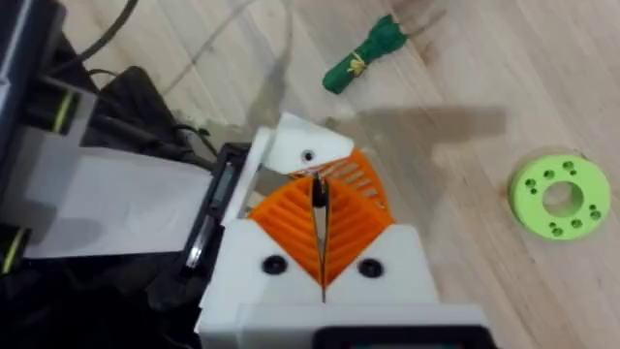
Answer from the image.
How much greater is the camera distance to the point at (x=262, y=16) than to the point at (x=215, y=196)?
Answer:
By about 0.173 meters.
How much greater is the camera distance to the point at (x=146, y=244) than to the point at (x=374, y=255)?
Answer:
By about 0.061 meters.
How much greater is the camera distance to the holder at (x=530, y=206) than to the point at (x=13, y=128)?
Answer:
By about 0.235 meters.
